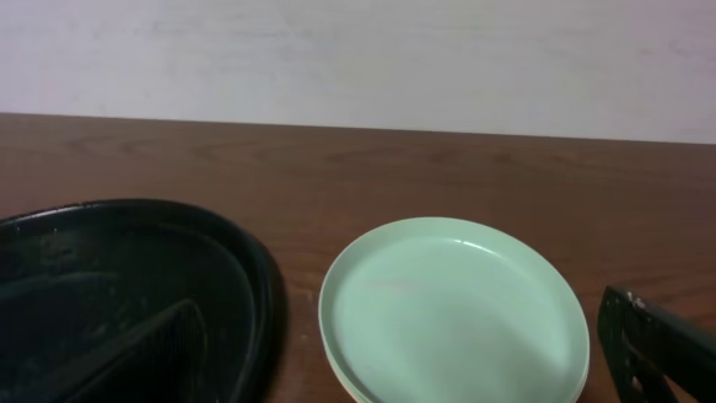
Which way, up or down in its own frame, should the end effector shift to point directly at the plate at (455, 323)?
Down
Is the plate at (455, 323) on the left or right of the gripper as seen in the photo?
Right
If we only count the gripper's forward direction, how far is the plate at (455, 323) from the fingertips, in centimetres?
15.2 cm
